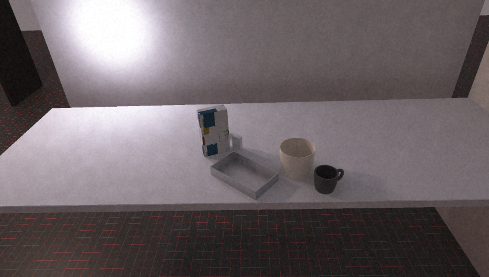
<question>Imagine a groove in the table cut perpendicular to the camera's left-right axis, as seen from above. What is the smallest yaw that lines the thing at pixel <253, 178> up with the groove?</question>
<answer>47 degrees</answer>
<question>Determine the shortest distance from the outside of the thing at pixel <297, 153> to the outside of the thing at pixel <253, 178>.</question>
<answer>2.8 cm</answer>
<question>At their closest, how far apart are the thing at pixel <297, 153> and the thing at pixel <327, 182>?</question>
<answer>2.6 cm</answer>
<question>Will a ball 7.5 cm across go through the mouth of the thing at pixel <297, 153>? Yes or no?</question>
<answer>yes</answer>
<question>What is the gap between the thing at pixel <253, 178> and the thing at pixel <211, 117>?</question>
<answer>5.0 cm</answer>
